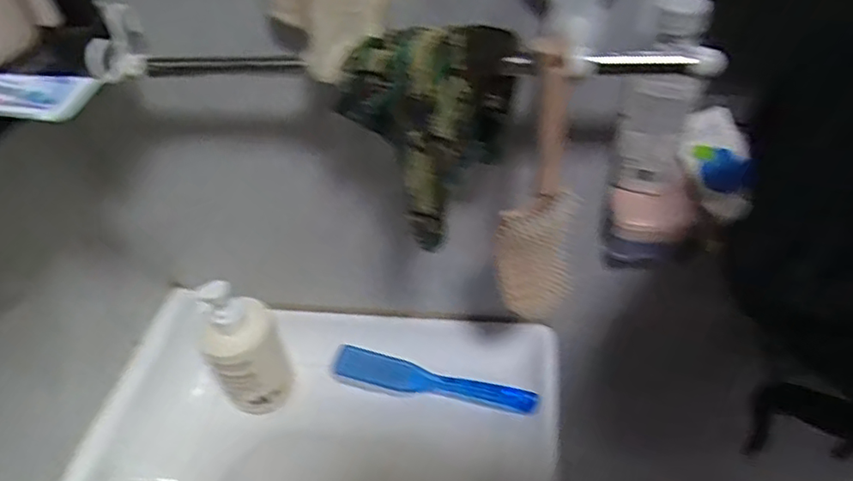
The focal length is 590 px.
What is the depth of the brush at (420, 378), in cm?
66.8
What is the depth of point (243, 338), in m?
0.590
